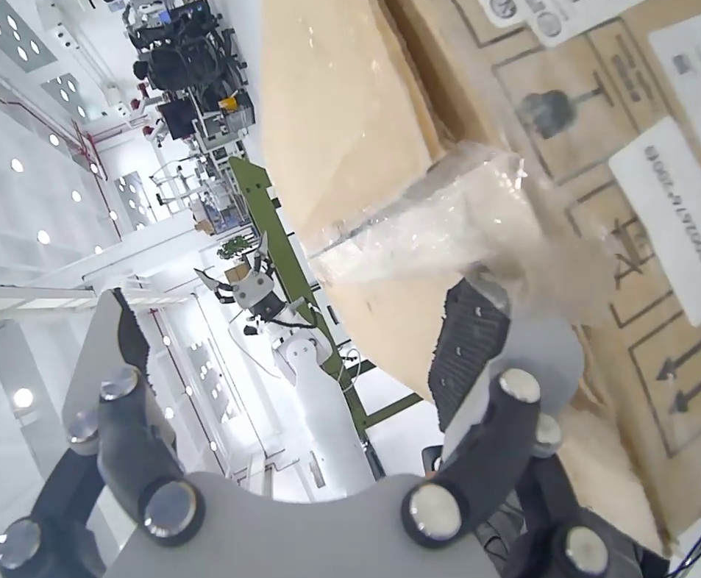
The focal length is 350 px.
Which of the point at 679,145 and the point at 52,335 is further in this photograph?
the point at 52,335

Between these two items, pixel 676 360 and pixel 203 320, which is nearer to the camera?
pixel 676 360

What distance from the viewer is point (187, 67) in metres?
3.17

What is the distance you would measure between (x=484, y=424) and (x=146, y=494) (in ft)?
0.22

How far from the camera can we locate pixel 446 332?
0.11 meters

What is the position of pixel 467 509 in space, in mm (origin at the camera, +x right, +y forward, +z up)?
(20, 62, -38)

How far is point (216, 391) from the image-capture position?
6.85 m

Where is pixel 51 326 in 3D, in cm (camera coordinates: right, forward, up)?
(-443.2, 466.6, -58.6)

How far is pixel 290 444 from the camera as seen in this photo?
6577 millimetres

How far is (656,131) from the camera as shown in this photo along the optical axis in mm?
91

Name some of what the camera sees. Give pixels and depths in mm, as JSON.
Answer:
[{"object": "box", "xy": [336, 79], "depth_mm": 124}]

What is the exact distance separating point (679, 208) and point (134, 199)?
775.6 centimetres

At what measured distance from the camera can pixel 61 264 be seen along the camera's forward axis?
16.233 ft

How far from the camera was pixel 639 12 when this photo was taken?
9.1cm

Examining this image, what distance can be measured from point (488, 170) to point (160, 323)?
8124 millimetres

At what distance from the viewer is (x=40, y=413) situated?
4109 mm

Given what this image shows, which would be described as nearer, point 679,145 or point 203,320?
point 679,145

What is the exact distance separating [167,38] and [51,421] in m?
4.82
